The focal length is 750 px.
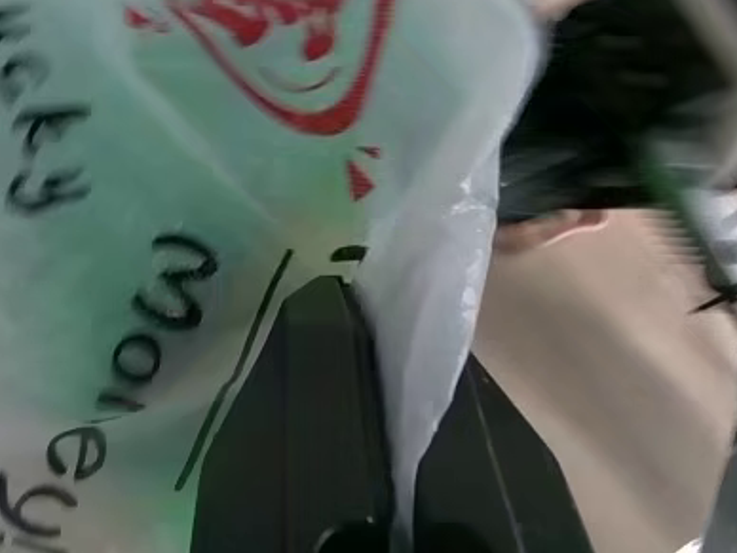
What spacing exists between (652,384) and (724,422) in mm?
52

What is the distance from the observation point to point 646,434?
14.69 inches

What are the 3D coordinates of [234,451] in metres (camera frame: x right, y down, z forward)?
(-0.011, 0.015, 0.062)

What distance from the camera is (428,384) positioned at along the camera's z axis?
69 millimetres

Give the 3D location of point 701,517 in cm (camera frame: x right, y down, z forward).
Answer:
(15.3, 11.1, 36.9)

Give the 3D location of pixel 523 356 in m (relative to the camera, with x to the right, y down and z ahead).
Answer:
(0.068, 0.035, 0.347)

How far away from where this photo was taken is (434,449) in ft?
0.216

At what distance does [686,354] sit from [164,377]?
37.5 centimetres

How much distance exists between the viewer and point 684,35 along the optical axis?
7.40 inches

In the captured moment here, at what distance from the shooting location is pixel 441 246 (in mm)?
79

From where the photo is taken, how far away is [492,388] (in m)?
0.072

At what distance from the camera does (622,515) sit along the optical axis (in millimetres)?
340

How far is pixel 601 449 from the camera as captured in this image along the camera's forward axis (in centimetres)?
35.0

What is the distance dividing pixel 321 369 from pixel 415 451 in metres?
0.011

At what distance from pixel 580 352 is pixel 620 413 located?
33 mm

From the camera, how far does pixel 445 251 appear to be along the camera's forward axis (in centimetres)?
7.9
